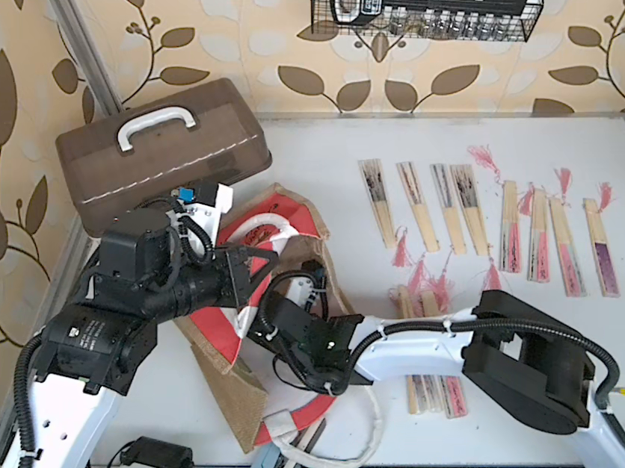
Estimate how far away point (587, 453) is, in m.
0.57
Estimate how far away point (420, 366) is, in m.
0.56
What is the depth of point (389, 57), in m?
1.15
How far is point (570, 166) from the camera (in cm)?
113.0
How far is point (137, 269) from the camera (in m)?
0.52
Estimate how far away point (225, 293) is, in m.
0.61
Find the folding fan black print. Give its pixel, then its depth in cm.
(370, 170), 112.1 cm
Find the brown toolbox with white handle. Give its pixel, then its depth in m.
(210, 136), 0.910 m
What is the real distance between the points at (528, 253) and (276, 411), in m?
0.52
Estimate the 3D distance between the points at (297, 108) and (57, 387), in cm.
87.3
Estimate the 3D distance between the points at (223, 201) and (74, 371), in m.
0.24
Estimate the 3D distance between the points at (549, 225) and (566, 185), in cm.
11.6
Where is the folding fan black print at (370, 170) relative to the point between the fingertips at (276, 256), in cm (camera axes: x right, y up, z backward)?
13.9, 11.0, -42.5
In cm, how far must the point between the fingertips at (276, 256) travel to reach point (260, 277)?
4.0
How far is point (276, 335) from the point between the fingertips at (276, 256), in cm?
9.6
